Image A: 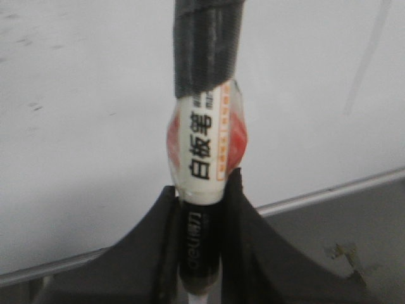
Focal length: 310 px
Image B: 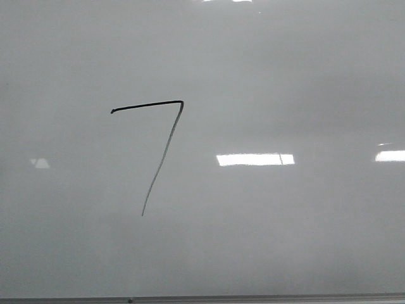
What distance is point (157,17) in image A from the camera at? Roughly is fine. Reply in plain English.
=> Relative to the camera, point (157,17) in image A sits at a depth of 225 mm.
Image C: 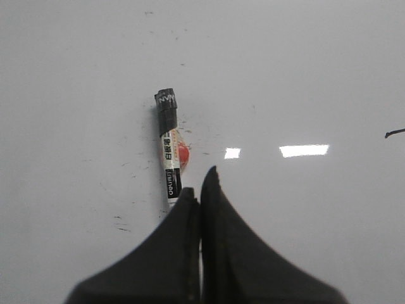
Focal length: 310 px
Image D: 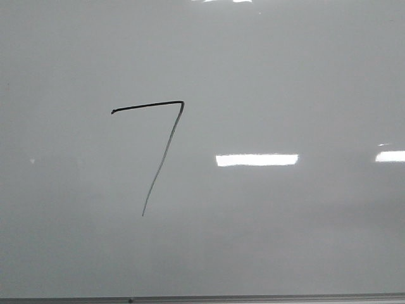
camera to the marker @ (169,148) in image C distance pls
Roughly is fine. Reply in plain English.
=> The marker @ (169,148) in image C sits 303 mm from the camera.
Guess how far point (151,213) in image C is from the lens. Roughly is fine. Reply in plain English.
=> Point (151,213) in image C sits 322 mm from the camera.
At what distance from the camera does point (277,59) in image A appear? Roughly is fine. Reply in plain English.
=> In camera coordinates, point (277,59) in image A has a depth of 261 mm.
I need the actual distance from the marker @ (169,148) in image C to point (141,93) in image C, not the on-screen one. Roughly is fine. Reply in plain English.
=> The vector from the marker @ (169,148) in image C to point (141,93) in image C has a length of 77 mm.
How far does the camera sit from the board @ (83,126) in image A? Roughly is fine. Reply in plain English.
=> The range from the camera to the board @ (83,126) in image A is 255 mm.
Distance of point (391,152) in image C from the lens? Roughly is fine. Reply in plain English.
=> Point (391,152) in image C appears at a camera distance of 323 mm.
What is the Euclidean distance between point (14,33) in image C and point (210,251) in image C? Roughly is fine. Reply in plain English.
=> The direct distance between point (14,33) in image C and point (210,251) in image C works out to 362 mm.
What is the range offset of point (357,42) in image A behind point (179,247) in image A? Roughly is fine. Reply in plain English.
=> From the camera, point (357,42) in image A is more distant than point (179,247) in image A by 162 mm.
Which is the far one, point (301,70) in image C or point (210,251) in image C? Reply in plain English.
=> Of point (301,70) in image C and point (210,251) in image C, the one sitting further away is point (301,70) in image C.
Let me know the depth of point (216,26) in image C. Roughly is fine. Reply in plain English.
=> The photo places point (216,26) in image C at a depth of 347 mm.
